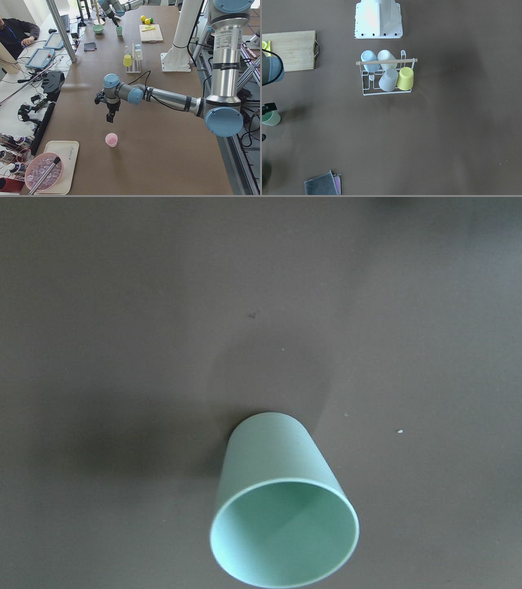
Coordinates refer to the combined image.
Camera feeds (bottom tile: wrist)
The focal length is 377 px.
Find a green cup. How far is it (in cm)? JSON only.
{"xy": [281, 524], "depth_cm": 23.5}
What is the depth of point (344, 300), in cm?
22.2
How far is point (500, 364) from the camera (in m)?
0.25
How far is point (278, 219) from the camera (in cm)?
20.0
